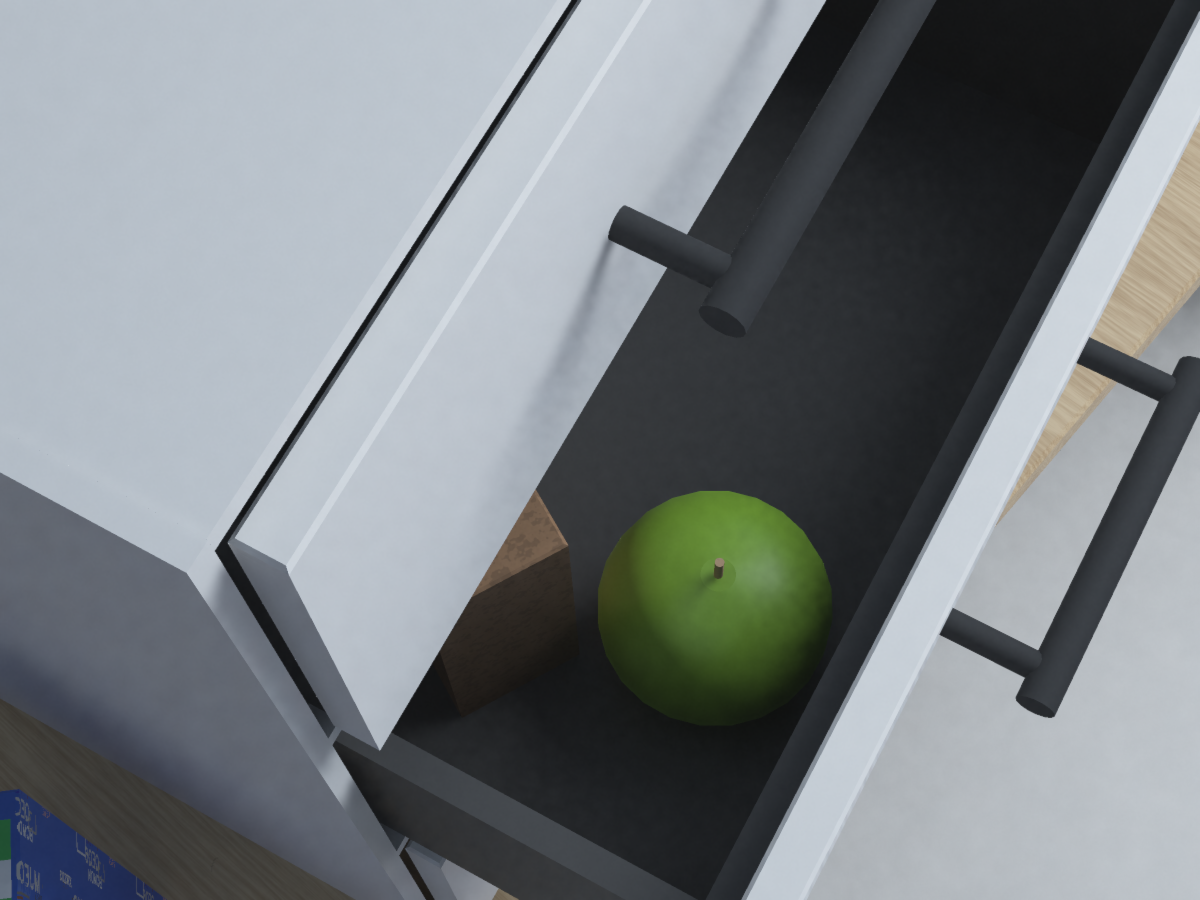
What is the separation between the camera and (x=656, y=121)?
0.42 meters

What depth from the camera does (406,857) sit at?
62.5 cm

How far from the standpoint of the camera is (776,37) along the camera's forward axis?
1.589 feet

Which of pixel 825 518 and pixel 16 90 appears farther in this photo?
pixel 825 518

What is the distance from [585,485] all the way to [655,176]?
0.19 metres

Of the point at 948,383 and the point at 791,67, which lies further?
the point at 791,67

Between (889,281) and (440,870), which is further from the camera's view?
(889,281)

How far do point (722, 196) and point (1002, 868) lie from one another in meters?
1.01

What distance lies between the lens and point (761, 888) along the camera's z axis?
446mm

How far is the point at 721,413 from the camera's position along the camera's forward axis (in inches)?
24.50

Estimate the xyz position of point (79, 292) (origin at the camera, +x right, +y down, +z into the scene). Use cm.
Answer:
(-8.8, -2.7, 34.2)

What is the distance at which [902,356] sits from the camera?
0.63 metres

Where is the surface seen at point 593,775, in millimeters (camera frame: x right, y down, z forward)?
(-2, 93, 582)

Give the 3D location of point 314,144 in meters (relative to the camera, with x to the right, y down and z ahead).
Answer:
(-0.050, -0.053, 0.352)

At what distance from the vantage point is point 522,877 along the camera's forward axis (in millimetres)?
527

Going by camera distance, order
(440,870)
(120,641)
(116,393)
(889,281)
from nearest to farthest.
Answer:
(116,393)
(120,641)
(440,870)
(889,281)

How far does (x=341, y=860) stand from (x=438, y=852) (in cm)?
5.3

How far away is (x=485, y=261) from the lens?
1.157 feet

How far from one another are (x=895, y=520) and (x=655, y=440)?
7.6 centimetres

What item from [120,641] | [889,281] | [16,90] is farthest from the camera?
[889,281]

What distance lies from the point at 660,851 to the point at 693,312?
0.17m

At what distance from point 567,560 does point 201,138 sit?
0.624 feet

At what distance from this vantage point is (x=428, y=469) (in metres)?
0.38
